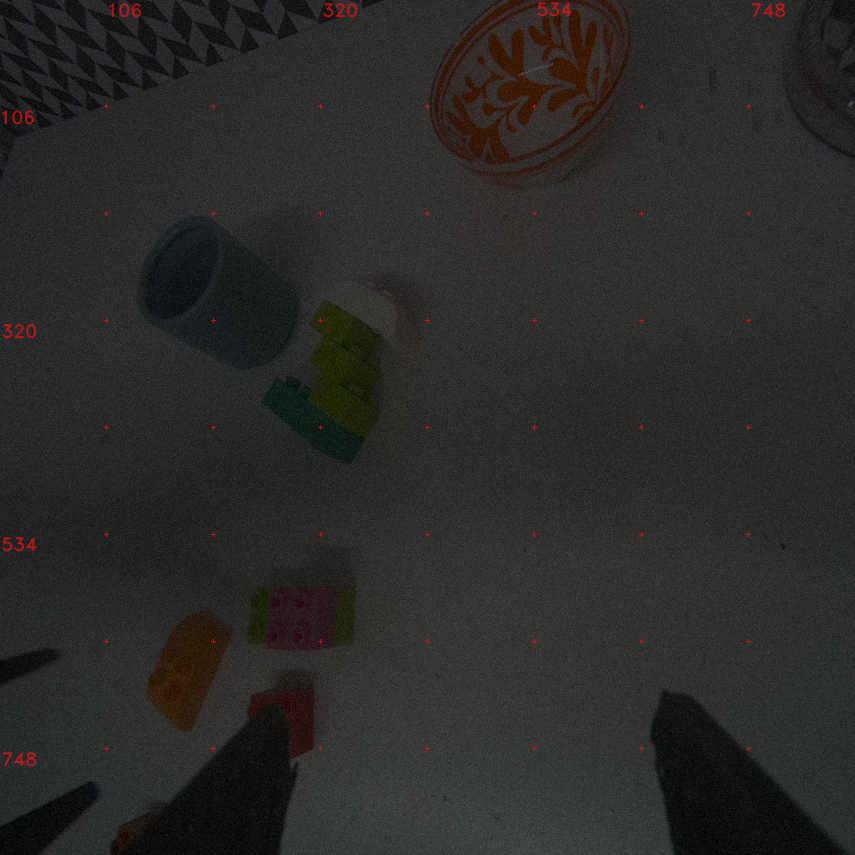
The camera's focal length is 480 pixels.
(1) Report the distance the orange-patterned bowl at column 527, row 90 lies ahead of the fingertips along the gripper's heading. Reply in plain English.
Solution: Something like 31.3 centimeters.
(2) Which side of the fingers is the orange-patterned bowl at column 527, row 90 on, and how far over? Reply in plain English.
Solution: 5.0 centimeters to the right or so.
